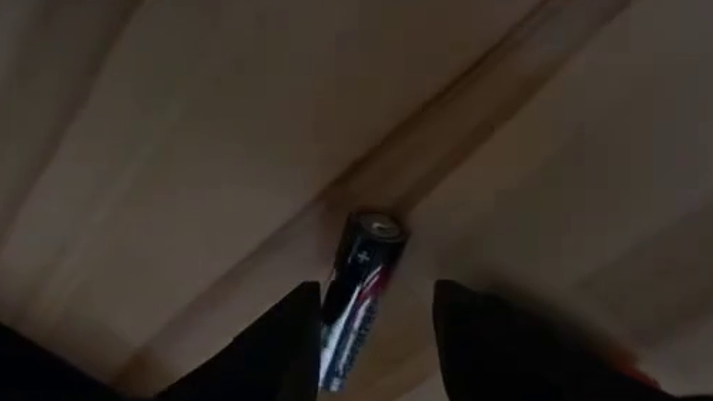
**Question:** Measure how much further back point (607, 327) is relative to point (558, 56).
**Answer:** Close to 2.6 cm.

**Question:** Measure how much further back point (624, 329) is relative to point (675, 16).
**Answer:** Close to 3.0 cm.

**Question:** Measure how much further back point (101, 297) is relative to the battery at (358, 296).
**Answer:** Close to 2.2 cm.

